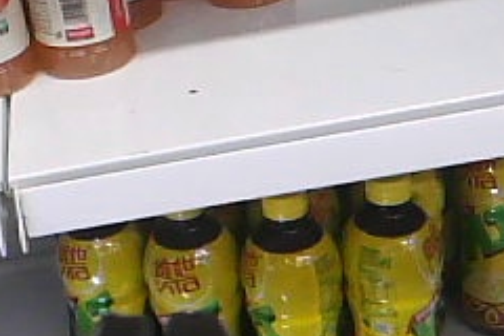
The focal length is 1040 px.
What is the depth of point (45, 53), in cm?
65.6
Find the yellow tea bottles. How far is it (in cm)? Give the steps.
Pixel: (330, 301)
Edges: (251, 324), (341, 319)
Size in pixels = √((341 - 251)² + (324 - 319)²) = 90 px
Real size ≈ 6.1 cm
Depth = focal length · real size / size in pixels = 1040 · 6.1 / 90 = 70.5 cm
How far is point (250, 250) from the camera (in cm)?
69.1
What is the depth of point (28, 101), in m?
0.64
